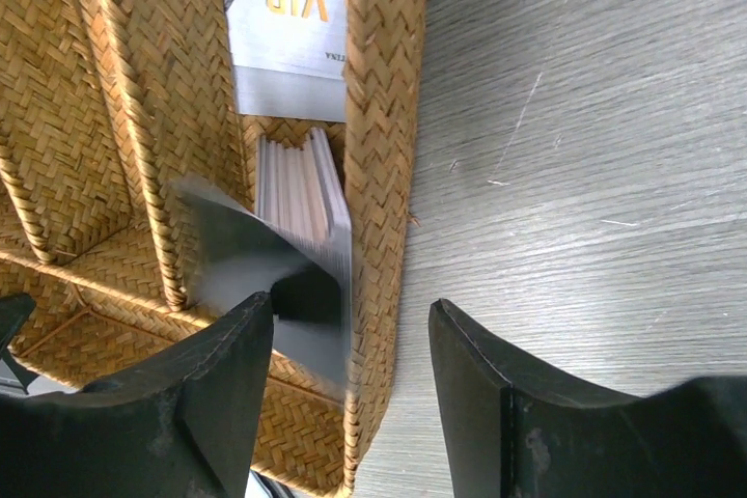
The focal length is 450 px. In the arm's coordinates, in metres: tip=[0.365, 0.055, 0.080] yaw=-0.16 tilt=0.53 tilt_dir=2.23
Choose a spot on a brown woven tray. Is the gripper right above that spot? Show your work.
Brown woven tray: pixel (75, 90)
Spot straight below the gripper: (359, 290)
Gap right in the image ~ -0.180 m
Gap up in the image ~ 0.045 m
Image right, in the arm's axes = (cos(yaw), sin(yaw)) = (cos(-0.16), sin(-0.16)) = (0.987, -0.159)
Image up, in the arm's axes = (-sin(yaw), cos(yaw)) = (0.159, 0.987)
Move = gap right * image right + gap up * image up = -0.180 * (0.987, -0.159) + 0.045 * (0.159, 0.987) = (-0.171, 0.073) m
Goal = tip + move = (0.365, 0.055) + (-0.171, 0.073) = (0.194, 0.128) m
Distance to move = sqrt((-0.171)**2 + 0.073**2) = 0.186 m
Lined up (within 0.02 m)? 0.186 >= 0.02, so no
